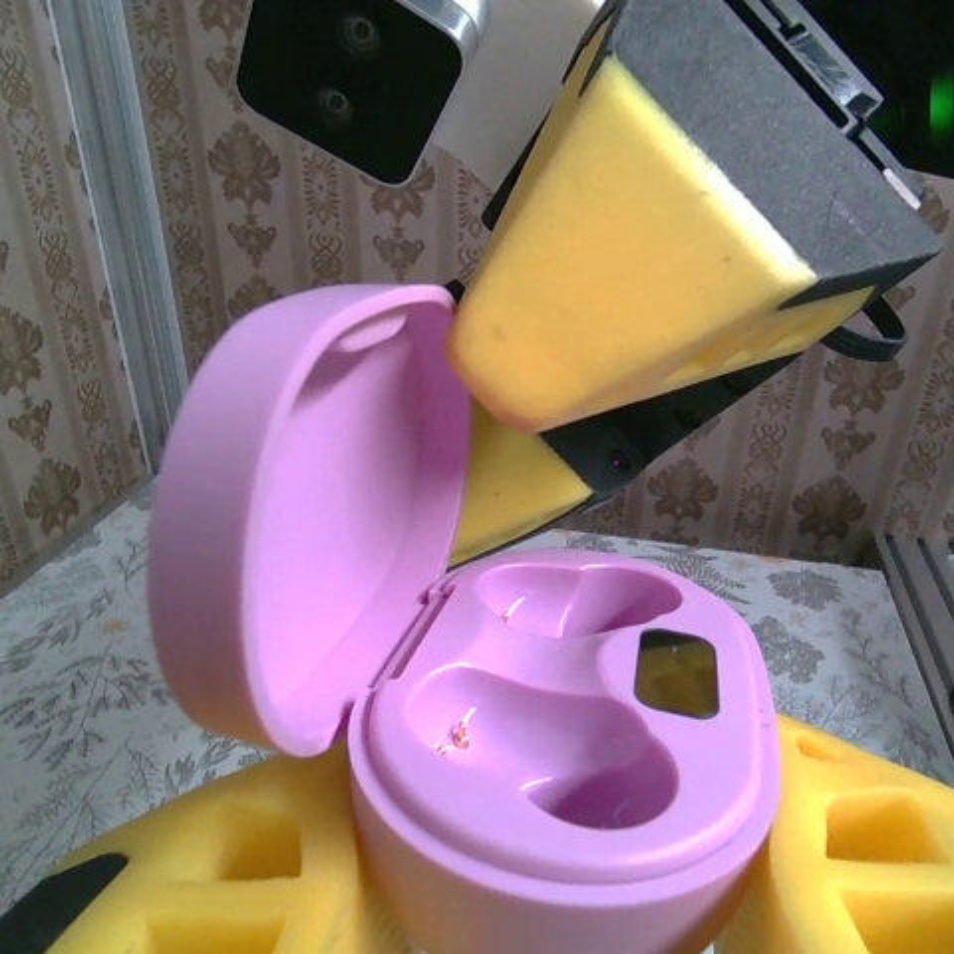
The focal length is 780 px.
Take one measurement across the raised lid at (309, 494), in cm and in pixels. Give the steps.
Real size: about 4.1 cm
Endpoints: (239, 737), (371, 285)
Apparent size = sqrt((371 - 239)^2 + (737 - 285)^2) = 471 px
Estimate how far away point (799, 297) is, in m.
0.090
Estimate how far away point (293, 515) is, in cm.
7.6
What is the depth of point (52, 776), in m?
0.457
